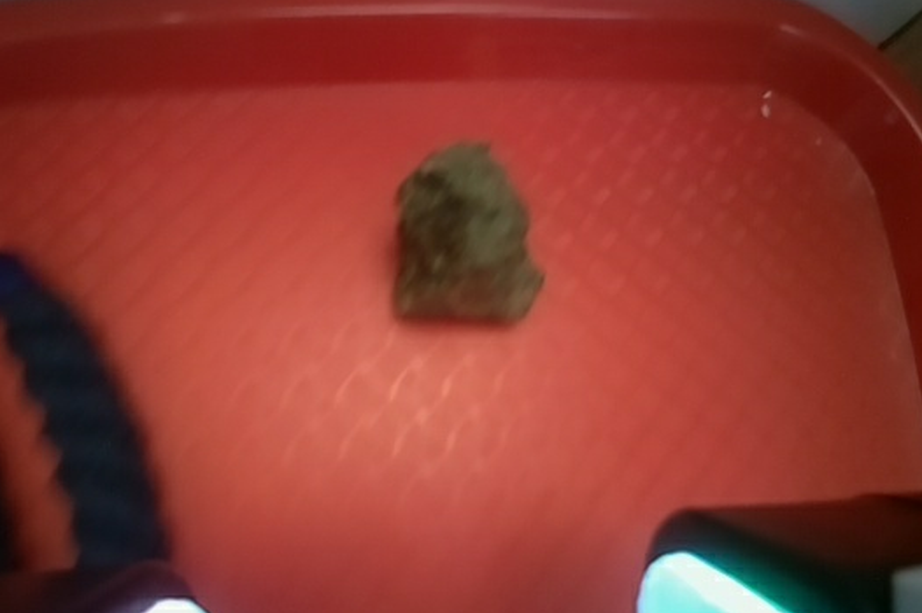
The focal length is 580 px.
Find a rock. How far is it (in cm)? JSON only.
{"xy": [463, 240], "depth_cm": 10.6}
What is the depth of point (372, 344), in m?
0.131
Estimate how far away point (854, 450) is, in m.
0.138
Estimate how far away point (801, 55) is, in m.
0.146
